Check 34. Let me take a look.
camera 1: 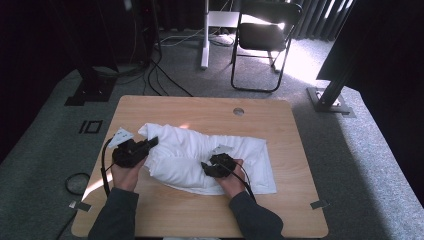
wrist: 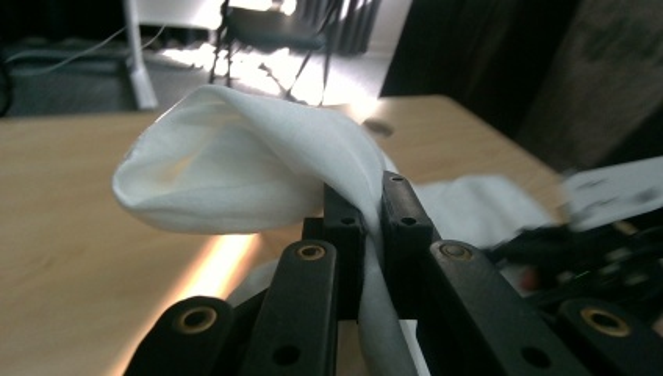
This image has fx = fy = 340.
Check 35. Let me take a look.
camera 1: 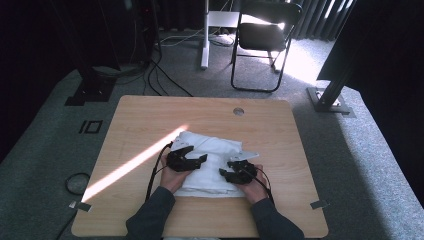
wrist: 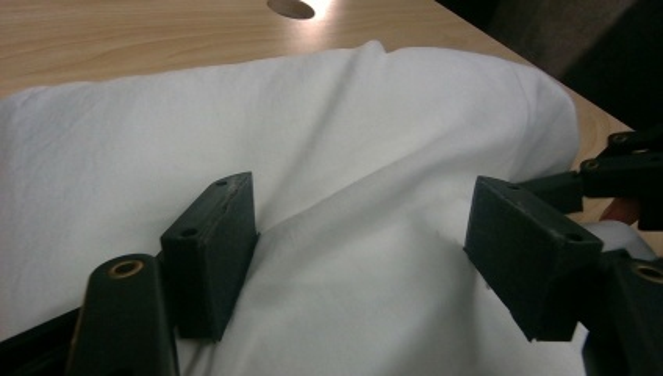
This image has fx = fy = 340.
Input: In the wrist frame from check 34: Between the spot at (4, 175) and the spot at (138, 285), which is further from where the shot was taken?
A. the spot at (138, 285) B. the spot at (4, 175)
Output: B. the spot at (4, 175)
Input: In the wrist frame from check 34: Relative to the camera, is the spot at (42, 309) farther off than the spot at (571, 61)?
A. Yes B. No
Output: B. No
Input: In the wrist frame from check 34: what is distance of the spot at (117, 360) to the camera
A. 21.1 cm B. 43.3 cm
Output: A. 21.1 cm
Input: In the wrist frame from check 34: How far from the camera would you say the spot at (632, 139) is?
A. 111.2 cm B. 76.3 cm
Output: A. 111.2 cm
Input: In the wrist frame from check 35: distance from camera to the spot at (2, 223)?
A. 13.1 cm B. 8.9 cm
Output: A. 13.1 cm
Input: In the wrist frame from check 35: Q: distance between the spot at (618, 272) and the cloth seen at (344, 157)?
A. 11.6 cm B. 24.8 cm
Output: A. 11.6 cm
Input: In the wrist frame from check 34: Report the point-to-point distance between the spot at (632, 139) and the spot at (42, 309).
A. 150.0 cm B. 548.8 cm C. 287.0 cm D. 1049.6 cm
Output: A. 150.0 cm
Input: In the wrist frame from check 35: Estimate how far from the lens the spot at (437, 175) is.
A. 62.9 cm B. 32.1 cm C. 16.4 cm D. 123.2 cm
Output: C. 16.4 cm
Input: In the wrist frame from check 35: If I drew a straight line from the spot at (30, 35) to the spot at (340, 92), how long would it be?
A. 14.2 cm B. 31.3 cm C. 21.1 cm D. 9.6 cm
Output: C. 21.1 cm
